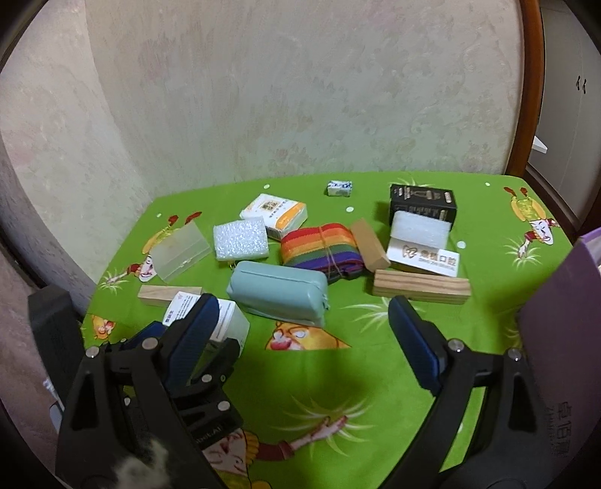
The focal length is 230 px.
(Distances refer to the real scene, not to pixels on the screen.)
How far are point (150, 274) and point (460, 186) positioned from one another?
49.1cm

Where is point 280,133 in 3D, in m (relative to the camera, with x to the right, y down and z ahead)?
(-0.037, -0.160, 0.337)

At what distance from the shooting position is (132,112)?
0.950 feet

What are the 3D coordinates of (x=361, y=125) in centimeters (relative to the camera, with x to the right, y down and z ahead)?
(8.8, -16.9, 31.8)

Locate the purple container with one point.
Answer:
(564, 338)

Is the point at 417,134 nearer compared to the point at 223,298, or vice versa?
the point at 223,298

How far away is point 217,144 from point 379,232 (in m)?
0.29

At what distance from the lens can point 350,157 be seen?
360 mm

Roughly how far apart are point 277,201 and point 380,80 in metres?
0.23

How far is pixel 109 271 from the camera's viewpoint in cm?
29.0

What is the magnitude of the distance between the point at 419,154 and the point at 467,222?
0.15 m

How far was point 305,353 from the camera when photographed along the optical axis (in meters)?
0.18

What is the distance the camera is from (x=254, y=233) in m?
0.24

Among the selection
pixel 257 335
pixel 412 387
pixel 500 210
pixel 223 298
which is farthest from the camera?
pixel 500 210

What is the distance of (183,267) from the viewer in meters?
0.27

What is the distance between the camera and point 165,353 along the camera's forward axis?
0.06 metres

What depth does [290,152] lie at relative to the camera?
36.0cm

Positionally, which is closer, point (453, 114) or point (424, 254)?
point (424, 254)
